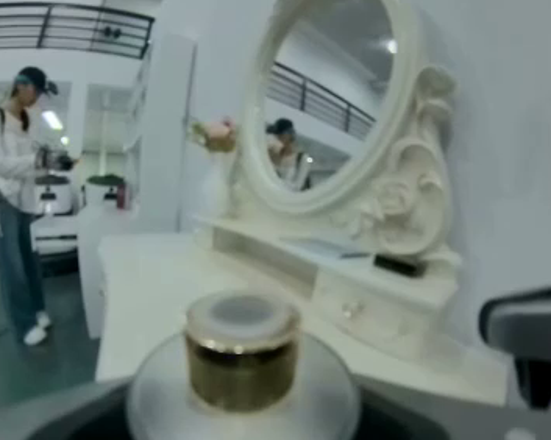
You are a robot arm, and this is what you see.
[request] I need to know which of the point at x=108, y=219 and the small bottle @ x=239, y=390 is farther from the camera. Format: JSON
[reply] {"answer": "point at x=108, y=219"}
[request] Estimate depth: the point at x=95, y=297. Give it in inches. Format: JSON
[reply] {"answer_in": 42.3}
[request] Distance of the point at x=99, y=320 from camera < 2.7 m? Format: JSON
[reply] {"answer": true}
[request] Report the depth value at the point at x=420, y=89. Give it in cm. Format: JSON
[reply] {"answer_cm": 34.4}
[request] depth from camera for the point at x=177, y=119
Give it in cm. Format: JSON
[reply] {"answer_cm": 127.6}
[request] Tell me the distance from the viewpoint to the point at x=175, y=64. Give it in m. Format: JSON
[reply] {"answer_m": 1.225}
